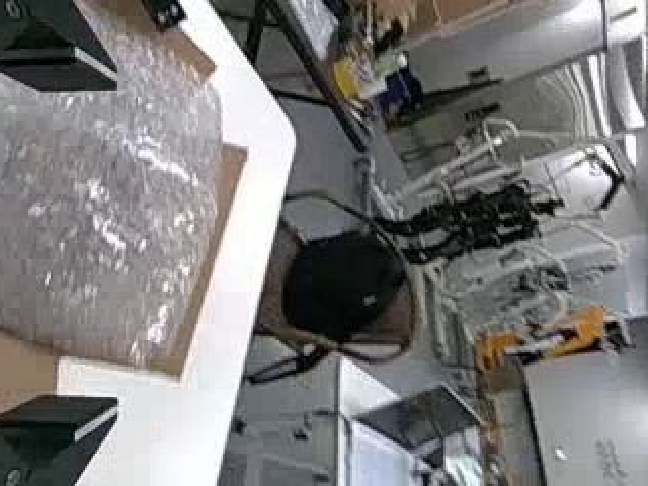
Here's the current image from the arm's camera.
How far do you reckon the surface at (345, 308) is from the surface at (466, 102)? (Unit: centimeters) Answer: 373 cm
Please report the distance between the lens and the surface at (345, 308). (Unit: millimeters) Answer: 1366 mm
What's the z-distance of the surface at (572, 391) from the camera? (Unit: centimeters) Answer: 912 cm
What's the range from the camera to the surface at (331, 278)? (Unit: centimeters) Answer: 141 cm
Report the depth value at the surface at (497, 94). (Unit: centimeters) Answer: 436 cm
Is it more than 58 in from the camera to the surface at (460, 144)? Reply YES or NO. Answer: YES
